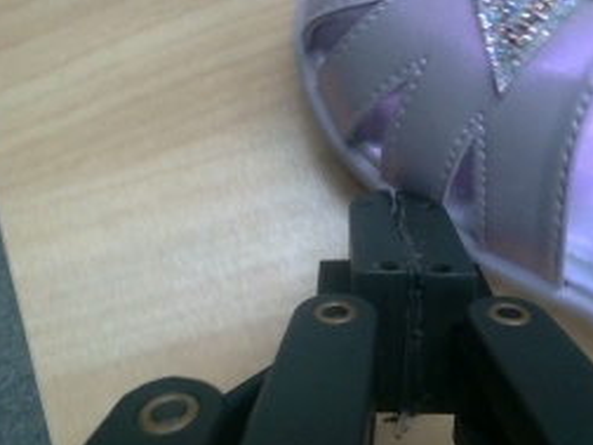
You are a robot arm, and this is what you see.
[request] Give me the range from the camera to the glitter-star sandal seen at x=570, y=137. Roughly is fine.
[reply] 0.10 meters
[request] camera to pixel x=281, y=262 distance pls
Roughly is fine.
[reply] 0.12 meters
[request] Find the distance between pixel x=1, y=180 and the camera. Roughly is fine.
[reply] 0.13 meters
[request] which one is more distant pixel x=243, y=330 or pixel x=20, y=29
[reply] pixel x=20, y=29
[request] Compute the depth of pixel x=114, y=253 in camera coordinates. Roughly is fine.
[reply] 0.12 meters
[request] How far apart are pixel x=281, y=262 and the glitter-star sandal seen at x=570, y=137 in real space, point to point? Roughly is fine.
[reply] 0.07 meters
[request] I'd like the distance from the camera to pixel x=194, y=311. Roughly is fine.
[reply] 0.12 meters
